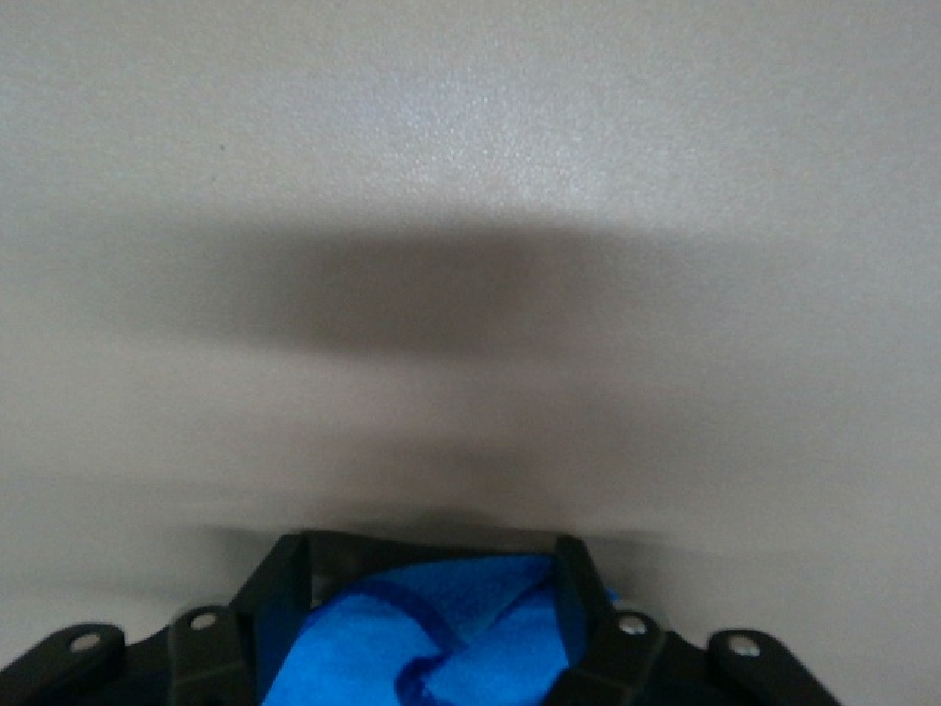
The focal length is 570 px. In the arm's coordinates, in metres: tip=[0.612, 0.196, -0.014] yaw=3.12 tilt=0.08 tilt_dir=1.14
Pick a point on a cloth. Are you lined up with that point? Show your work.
Cloth: pixel (458, 647)
Going straight down, the gripper lands at: (436, 562)
Error right in the image ≈ 0.006 m
Error up in the image ≈ -0.016 m
Image right, in the arm's axes = (cos(yaw), sin(yaw)) = (cos(3.12), sin(3.12)) = (-1.000, 0.022)
Image up, in the arm's axes = (-sin(yaw), cos(yaw)) = (-0.022, -1.000)
Move = error right * image right + error up * image up = 0.006 * (-1.000, 0.022) + (-0.016) * (-0.022, -1.000) = (-0.006, 0.016) m
Goal = tip + move = (0.612, 0.196) + (-0.006, 0.016) = (0.606, 0.212) m
Length of the move = sqrt((-0.006)^2 + 0.016^2) = 0.017 m
Lined up (within 0.02 m)? 0.017 < 0.02, so yes
